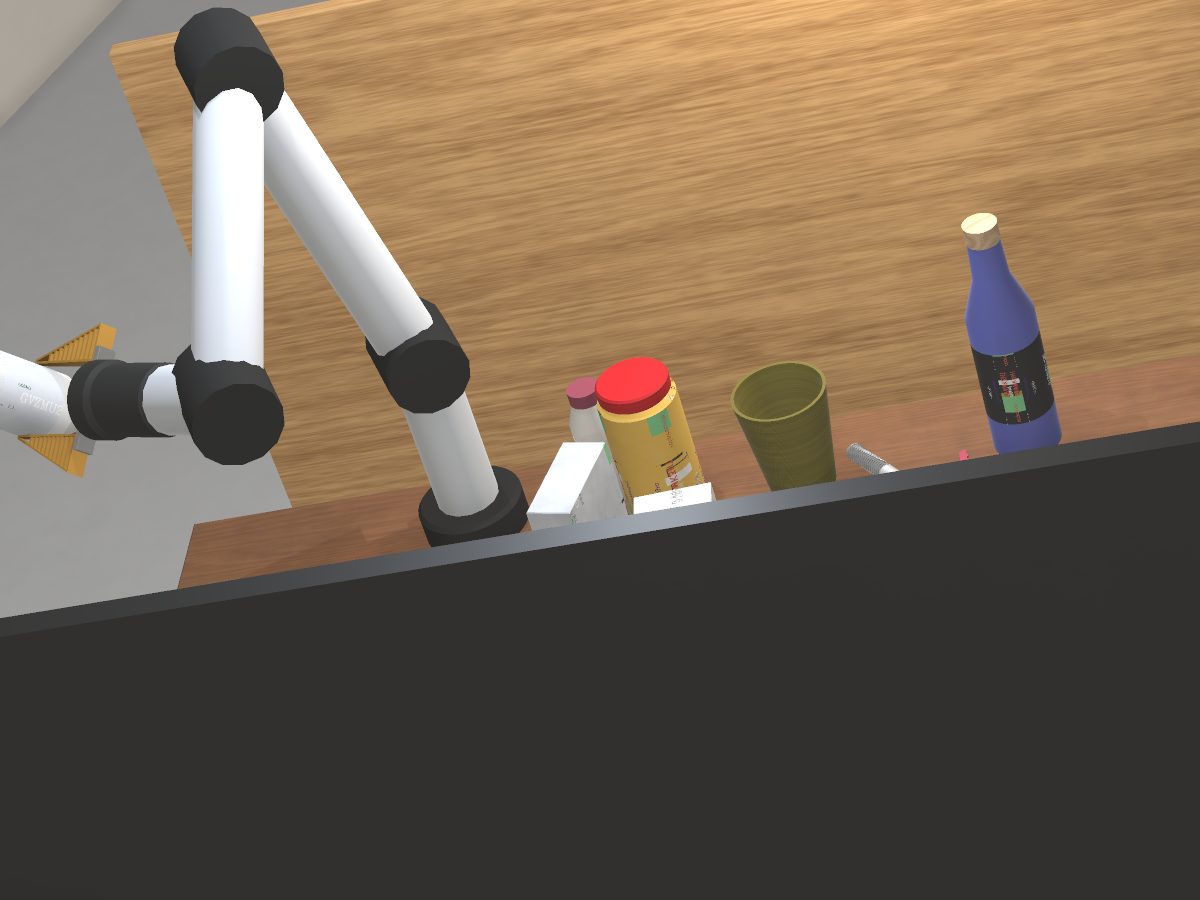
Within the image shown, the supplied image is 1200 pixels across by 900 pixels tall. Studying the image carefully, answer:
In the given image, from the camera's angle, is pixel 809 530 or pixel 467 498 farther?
pixel 467 498

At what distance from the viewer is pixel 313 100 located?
9.945ft

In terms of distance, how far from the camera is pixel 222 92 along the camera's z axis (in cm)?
253.5

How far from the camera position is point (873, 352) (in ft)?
10.400

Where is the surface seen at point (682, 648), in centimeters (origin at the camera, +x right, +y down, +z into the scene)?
(5.3, 12.8, 204.5)

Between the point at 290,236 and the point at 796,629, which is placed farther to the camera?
the point at 290,236

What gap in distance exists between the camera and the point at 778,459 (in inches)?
108.24

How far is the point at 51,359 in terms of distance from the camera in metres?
2.658

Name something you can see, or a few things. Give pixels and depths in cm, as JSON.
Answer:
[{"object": "bottle", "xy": [1007, 346], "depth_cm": 267.8}, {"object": "cup", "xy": [787, 423], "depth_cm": 271.8}]

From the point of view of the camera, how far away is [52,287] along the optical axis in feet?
16.129

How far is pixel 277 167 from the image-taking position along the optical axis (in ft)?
8.535

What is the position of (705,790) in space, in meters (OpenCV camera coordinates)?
(0.071, 0.228, 2.121)

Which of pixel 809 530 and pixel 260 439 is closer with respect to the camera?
pixel 809 530

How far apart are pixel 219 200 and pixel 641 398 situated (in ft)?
1.392

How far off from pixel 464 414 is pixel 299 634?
29.53 inches

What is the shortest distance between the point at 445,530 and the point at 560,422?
0.441 meters

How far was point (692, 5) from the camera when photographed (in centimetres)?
294.1

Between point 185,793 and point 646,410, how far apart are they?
0.710m
